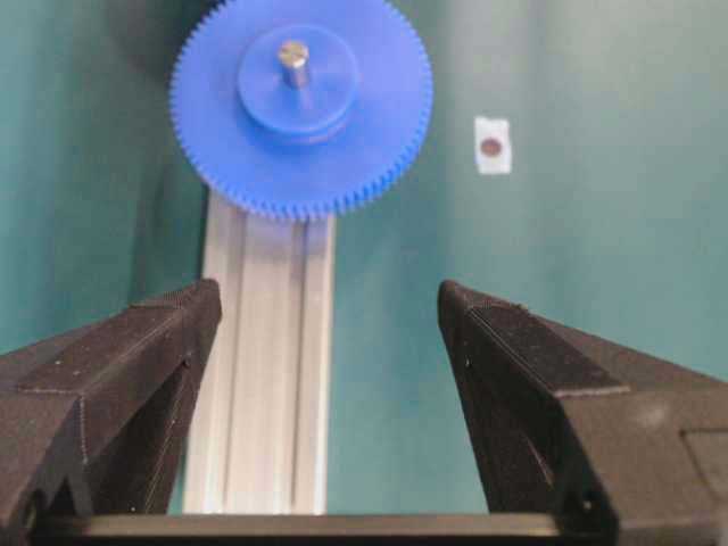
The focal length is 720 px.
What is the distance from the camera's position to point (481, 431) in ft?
0.448

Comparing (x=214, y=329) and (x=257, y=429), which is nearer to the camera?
(x=214, y=329)

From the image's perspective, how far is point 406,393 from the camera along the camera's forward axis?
0.348 meters

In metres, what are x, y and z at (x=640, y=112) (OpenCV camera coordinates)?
(0.155, -0.083, 0.385)

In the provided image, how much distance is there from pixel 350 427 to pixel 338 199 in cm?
10.8

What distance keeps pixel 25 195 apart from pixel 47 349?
0.301 m

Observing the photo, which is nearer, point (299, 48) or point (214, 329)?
point (214, 329)

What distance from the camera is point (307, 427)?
332 millimetres

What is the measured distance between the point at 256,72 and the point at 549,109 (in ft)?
0.527

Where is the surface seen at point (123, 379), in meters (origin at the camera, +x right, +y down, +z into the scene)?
(-0.034, 0.017, 0.109)

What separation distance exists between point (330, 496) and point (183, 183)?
17.7cm

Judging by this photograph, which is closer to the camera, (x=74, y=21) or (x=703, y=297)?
(x=703, y=297)

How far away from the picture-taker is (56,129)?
395 millimetres

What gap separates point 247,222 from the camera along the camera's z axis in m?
0.358

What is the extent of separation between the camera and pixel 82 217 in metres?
0.378

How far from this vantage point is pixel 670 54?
0.396 m

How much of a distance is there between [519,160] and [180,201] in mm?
179

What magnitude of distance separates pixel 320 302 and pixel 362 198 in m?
0.054

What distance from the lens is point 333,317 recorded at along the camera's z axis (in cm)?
35.8

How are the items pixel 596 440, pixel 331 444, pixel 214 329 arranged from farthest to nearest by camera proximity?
1. pixel 331 444
2. pixel 214 329
3. pixel 596 440

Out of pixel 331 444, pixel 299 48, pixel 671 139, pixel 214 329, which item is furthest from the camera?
pixel 671 139

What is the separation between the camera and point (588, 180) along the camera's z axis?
1.230 ft

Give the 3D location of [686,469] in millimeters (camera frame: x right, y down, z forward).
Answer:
(41, 24, 88)
